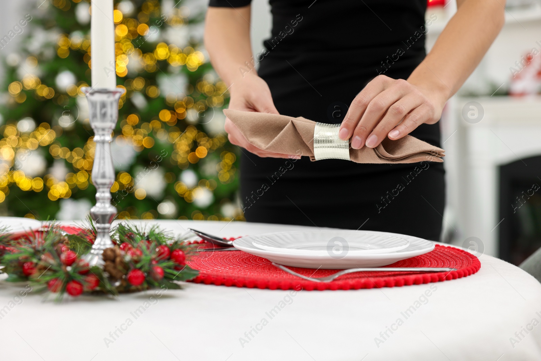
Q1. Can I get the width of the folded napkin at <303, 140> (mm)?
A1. ~55 mm

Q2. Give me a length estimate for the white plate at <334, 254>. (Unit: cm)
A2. ~24.7 cm

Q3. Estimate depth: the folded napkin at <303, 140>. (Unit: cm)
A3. ~106.5 cm

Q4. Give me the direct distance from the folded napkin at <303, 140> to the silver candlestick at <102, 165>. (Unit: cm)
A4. ~31.8 cm

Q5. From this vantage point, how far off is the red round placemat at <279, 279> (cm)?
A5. ~88.6 cm

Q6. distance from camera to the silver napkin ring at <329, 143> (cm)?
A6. ~106.1 cm

